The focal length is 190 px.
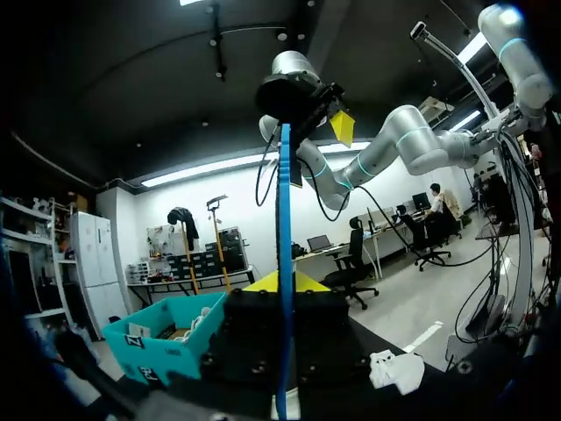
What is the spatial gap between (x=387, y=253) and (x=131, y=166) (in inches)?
219.74

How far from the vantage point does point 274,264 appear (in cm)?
303.7

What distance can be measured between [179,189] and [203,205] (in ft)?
2.163

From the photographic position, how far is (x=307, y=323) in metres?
0.066

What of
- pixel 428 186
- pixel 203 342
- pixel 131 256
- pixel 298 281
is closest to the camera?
pixel 298 281

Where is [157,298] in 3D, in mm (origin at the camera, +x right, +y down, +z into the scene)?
(-2486, 1802, 2631)

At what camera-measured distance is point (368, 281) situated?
2.623m

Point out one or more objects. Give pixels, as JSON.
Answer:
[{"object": "insole", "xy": [284, 263]}]

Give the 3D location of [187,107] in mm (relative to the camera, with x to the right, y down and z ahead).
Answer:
(-1616, -1635, 2431)

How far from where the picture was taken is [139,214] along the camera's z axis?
9.672 ft

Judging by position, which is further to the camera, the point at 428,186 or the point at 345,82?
the point at 428,186

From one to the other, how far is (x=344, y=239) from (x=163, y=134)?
13.039 ft

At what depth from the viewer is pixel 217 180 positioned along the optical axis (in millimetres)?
3251

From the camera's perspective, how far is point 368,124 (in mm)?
3524

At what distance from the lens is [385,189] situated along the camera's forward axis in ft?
11.317

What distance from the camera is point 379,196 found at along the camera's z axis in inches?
134.13

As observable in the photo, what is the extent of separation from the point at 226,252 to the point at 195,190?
136.5 centimetres
